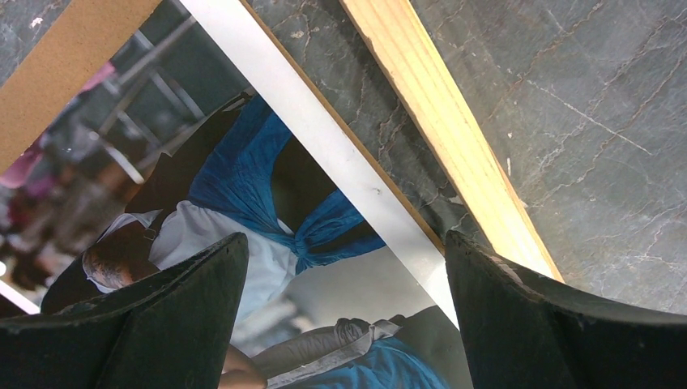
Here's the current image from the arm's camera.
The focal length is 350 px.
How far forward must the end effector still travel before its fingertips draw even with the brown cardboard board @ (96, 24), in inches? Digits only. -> 2.0
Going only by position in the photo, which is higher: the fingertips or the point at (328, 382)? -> the fingertips
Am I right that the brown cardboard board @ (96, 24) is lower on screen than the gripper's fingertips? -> no
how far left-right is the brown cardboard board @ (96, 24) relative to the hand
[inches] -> 3.6 to the left
